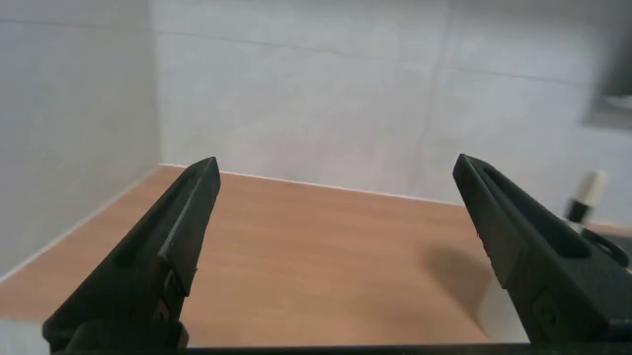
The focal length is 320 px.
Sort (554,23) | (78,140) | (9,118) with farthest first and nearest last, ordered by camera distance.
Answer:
1. (554,23)
2. (78,140)
3. (9,118)

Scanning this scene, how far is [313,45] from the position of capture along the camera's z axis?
0.886 metres

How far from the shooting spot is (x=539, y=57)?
88.3cm

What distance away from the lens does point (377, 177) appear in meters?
1.052

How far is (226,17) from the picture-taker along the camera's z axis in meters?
0.864

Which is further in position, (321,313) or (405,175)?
(405,175)

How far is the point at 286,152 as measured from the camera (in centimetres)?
102.2

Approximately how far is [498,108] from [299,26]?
2.064 ft

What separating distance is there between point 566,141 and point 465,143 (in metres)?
0.317

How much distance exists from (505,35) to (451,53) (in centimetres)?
14.6

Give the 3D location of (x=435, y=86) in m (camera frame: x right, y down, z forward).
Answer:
(0.350, -0.278, 0.922)

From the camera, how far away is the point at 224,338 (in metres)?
0.474

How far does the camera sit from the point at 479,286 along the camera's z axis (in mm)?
674

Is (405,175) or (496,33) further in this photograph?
(405,175)

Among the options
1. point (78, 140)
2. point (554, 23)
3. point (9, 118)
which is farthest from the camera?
point (554, 23)

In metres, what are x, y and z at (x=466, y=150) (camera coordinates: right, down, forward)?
(0.450, -0.094, 0.945)

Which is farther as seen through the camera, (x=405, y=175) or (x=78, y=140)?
(x=405, y=175)

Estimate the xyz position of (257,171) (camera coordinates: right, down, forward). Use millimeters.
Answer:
(-191, -36, 1055)

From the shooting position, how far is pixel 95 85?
70.0 centimetres

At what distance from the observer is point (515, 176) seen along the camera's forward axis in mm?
1018

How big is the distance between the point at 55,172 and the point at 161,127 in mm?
405

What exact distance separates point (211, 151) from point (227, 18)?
387mm

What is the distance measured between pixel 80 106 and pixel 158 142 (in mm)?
337
